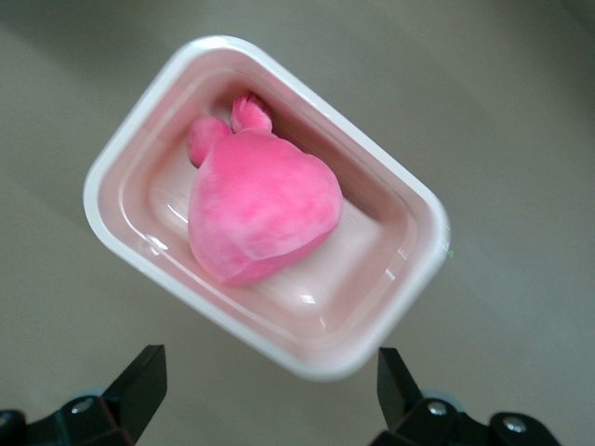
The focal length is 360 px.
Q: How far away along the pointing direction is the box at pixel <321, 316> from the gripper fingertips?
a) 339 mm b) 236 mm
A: a) 339 mm
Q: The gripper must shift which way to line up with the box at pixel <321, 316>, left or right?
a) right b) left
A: a) right
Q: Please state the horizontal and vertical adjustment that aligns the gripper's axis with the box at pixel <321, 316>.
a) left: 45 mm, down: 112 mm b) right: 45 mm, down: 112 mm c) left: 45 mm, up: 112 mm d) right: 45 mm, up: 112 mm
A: b) right: 45 mm, down: 112 mm
